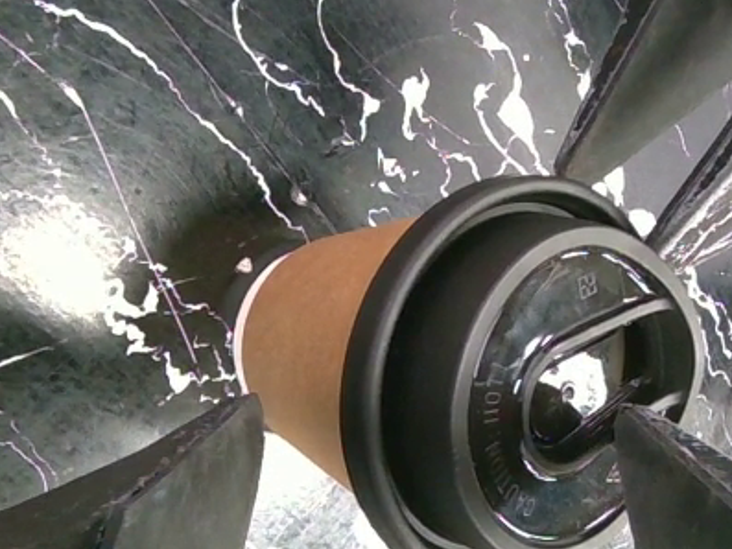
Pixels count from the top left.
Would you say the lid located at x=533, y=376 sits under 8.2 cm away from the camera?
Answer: No.
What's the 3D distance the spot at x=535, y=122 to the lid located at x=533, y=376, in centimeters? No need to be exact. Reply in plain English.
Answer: Straight-line distance, the spot at x=535, y=122 to the lid located at x=533, y=376: 16 cm.
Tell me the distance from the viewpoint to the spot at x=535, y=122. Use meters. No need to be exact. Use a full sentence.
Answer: The estimated depth of the spot at x=535, y=122 from the camera is 0.28 m.
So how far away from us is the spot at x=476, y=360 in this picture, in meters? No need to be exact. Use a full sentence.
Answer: The spot at x=476, y=360 appears at a camera distance of 0.13 m.
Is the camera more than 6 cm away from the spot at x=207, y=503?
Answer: Yes.
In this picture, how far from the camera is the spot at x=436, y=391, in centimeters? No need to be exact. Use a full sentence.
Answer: The distance from the camera to the spot at x=436, y=391 is 13 cm.
